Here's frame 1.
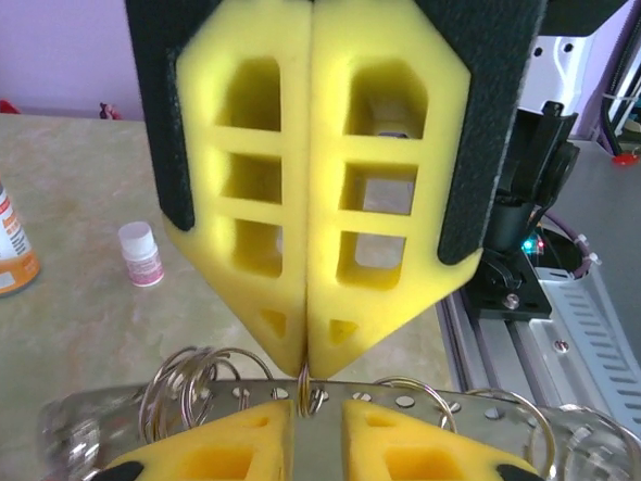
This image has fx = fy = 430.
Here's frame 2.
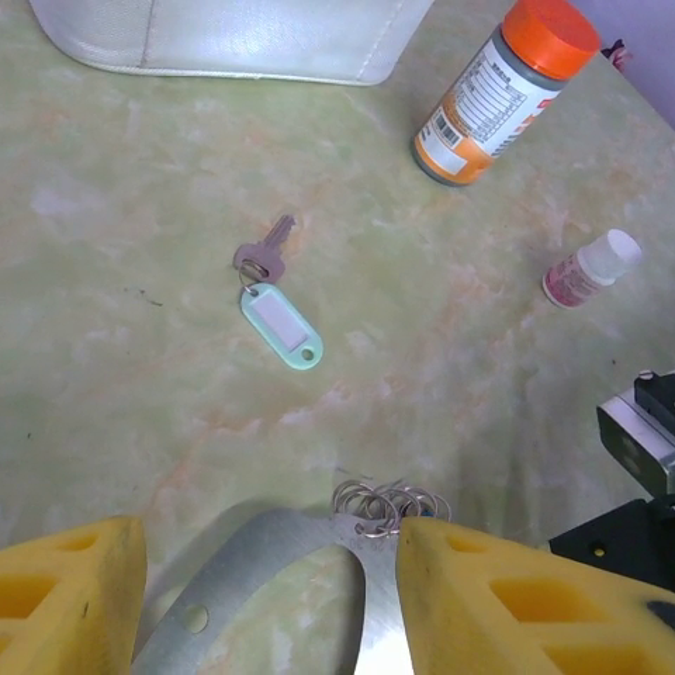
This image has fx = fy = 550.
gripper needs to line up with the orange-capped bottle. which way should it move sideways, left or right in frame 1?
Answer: left
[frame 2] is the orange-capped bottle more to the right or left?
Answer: right
